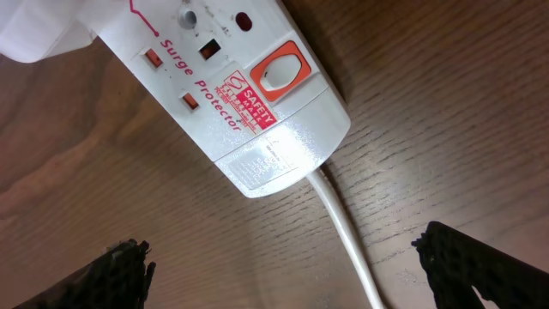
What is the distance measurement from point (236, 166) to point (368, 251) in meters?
0.116

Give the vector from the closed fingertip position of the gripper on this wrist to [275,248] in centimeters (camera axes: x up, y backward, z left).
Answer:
(-3.3, -10.5, -0.3)

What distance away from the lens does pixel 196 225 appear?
0.199 meters

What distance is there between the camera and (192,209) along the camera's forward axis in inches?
7.51

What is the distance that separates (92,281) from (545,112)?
0.188 metres

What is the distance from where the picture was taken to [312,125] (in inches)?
4.68

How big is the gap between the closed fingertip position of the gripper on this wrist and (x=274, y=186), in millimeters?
46

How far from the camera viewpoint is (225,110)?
0.119 metres

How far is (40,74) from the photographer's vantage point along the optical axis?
0.501ft

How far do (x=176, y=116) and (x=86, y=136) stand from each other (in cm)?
8.6

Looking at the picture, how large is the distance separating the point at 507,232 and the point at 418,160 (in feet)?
0.250

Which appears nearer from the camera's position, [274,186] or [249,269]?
[274,186]

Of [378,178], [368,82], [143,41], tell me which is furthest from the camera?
[378,178]

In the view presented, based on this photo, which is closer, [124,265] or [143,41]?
[124,265]

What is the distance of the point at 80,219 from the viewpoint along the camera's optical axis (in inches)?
8.41

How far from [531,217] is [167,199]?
0.220 meters

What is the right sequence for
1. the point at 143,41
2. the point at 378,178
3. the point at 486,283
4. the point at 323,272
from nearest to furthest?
the point at 486,283 → the point at 143,41 → the point at 378,178 → the point at 323,272

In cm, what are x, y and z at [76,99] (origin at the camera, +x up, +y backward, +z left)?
(3.1, -15.8, 11.2)

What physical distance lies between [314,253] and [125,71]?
6.48 inches

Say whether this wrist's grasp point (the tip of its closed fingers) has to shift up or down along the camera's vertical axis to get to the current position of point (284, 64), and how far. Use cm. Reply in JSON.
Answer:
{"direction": "up", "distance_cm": 6.9}

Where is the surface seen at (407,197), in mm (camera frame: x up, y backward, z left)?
(-26, -161, -79)

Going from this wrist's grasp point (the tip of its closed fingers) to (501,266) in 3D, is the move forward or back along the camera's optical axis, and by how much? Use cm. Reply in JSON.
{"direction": "back", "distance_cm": 3.2}

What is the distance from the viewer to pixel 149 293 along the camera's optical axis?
0.256m

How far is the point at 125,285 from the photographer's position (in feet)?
0.282

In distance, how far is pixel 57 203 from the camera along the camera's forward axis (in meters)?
0.208

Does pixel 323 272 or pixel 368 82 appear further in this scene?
pixel 323 272

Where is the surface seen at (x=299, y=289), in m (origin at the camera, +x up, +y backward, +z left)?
(-0.109, -0.221, -0.022)
